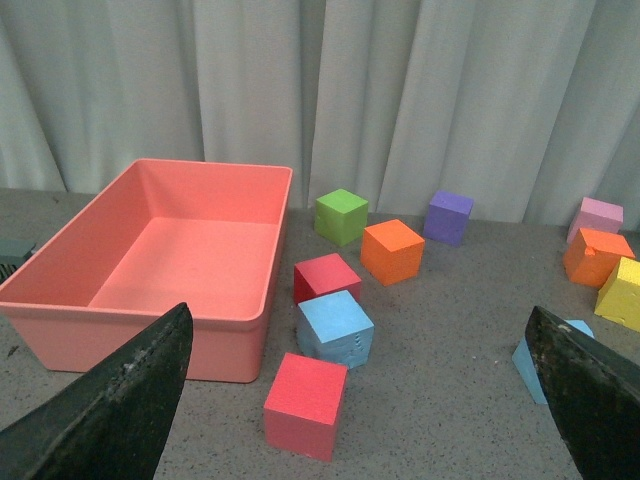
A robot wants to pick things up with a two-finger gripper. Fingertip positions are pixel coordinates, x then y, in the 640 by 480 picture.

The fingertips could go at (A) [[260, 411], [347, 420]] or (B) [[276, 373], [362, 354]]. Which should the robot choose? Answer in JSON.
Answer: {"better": "A", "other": "slips"}

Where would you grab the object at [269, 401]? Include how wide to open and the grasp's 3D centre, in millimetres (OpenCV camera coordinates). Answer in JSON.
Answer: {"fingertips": [[255, 418], [351, 394]], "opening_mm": 90, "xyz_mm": [-12, 144, 358]}

